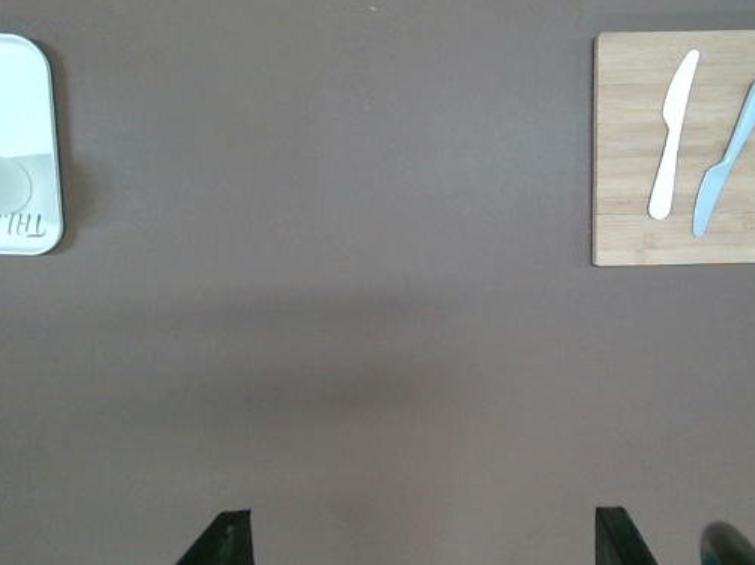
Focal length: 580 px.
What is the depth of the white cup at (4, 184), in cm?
60.1
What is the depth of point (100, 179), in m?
0.61
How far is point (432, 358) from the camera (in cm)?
65.1
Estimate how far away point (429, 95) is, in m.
0.61
